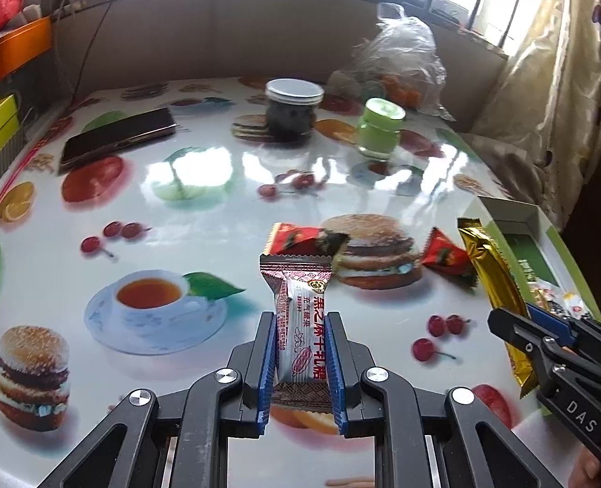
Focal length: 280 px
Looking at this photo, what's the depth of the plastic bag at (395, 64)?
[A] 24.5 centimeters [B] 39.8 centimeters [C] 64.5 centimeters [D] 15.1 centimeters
[B]
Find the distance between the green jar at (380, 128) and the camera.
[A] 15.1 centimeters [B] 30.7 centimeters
[B]
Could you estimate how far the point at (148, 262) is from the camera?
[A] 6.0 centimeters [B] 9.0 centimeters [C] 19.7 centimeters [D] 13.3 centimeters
[C]
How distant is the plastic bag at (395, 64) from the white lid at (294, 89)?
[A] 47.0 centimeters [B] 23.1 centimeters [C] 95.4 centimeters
[B]
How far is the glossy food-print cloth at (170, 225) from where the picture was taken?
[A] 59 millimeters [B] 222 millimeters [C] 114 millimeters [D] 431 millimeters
[B]
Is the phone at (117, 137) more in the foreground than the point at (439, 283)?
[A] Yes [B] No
[B]
